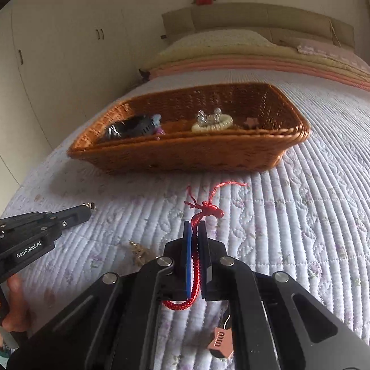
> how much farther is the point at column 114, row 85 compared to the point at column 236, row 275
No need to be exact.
about 53 inches
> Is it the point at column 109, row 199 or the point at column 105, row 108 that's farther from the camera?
the point at column 105, row 108
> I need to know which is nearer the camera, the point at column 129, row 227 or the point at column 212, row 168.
the point at column 129, row 227
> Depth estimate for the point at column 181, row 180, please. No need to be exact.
about 8 inches
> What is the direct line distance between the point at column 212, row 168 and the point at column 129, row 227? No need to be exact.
about 4 inches
